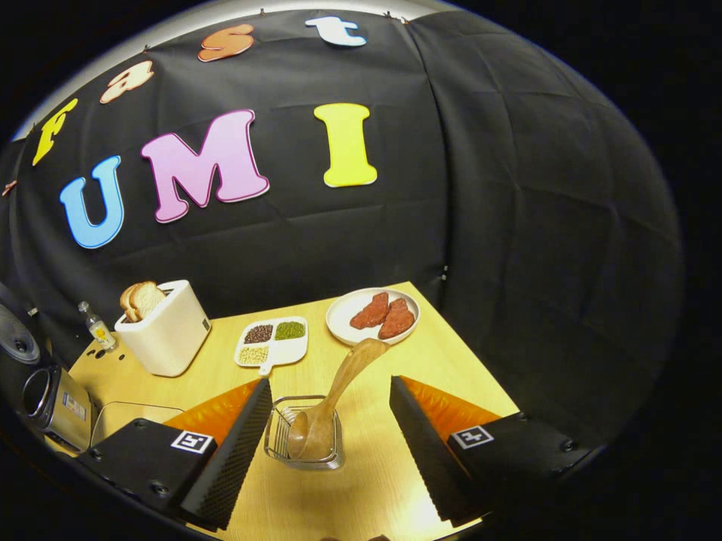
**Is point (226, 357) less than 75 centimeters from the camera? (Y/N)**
Y.

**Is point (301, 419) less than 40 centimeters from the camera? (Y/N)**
Y.

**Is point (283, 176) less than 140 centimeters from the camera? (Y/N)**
Y.

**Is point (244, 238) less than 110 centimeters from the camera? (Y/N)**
Y.

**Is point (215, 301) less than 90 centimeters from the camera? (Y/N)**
Y.

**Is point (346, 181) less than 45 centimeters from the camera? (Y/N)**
N.

